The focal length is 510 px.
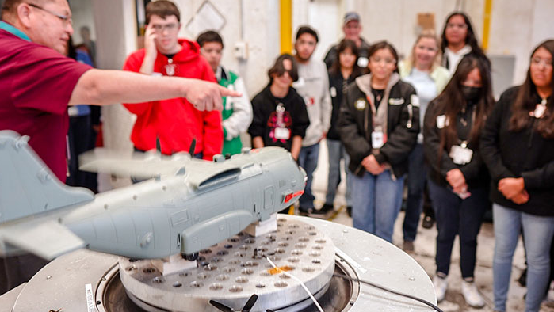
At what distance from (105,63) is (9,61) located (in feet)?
9.48

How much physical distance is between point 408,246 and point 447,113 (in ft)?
4.07

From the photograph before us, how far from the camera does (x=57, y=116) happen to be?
1.68 meters

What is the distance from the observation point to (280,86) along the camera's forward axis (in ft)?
12.5

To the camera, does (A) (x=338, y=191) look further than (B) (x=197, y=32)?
Yes

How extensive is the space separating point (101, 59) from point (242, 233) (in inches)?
135

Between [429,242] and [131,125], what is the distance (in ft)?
8.31

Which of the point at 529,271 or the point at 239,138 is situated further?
the point at 239,138

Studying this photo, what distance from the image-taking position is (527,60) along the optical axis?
643cm

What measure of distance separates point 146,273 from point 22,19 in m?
1.08

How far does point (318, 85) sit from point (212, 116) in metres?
1.51

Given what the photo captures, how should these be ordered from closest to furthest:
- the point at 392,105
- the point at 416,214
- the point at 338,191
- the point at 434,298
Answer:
the point at 434,298, the point at 392,105, the point at 416,214, the point at 338,191

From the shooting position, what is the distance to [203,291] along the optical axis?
105 cm

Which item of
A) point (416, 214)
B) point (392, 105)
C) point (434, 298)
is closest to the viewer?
point (434, 298)

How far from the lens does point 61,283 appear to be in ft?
4.03

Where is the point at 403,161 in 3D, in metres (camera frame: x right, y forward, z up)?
(0.80, 3.20, -0.03)

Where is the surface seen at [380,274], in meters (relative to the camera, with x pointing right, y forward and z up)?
(0.26, 1.25, -0.29)

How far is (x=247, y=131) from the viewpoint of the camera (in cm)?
386

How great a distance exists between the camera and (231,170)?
1.17 meters

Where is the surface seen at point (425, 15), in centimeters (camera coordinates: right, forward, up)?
(221, 770, 209)

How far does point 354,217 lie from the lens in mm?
3319

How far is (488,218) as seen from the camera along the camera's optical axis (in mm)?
4284

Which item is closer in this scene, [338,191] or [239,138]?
[239,138]
